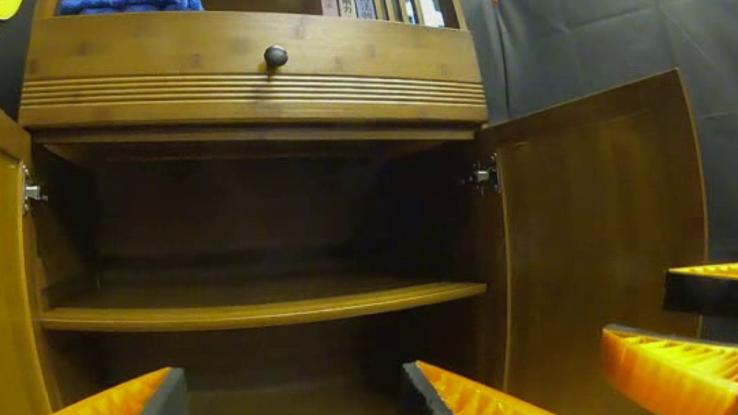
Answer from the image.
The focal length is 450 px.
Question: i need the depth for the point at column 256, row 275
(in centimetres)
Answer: 76

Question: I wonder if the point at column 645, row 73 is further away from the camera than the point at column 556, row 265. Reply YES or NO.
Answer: YES

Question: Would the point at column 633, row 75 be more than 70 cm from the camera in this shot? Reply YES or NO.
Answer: YES

